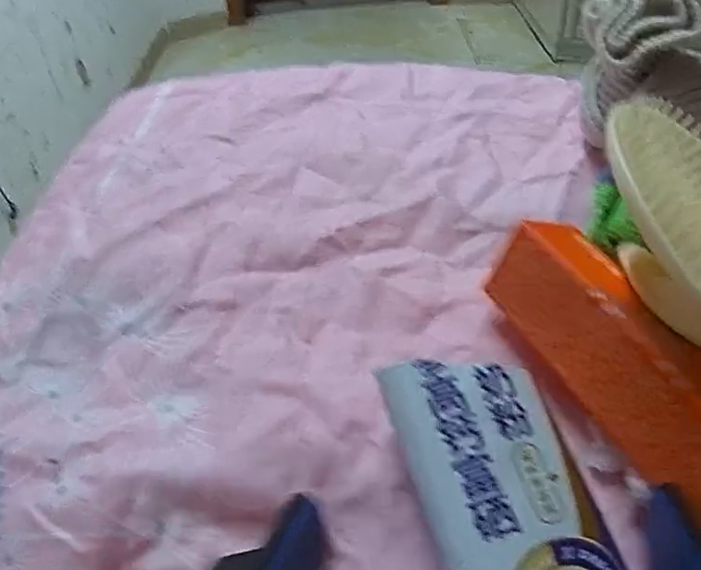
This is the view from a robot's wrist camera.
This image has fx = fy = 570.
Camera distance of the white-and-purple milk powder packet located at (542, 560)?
about 0.092 meters

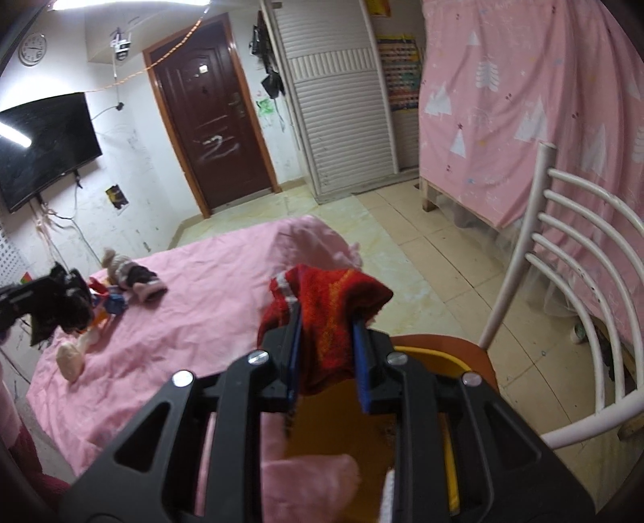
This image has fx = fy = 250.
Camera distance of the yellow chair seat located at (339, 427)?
about 0.337 meters

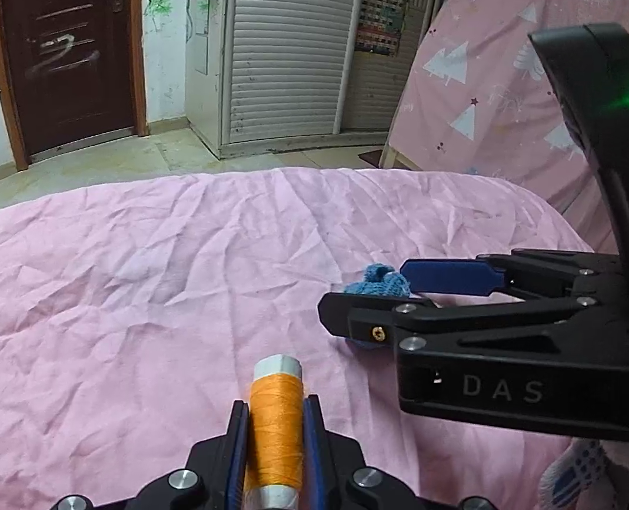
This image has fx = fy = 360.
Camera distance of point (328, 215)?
about 0.239 meters

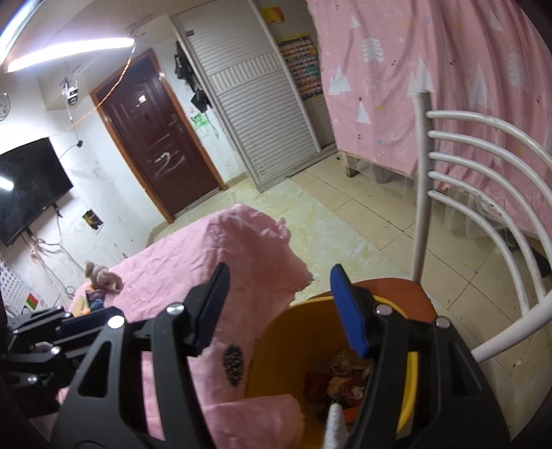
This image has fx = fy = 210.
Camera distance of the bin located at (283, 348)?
about 0.301 meters

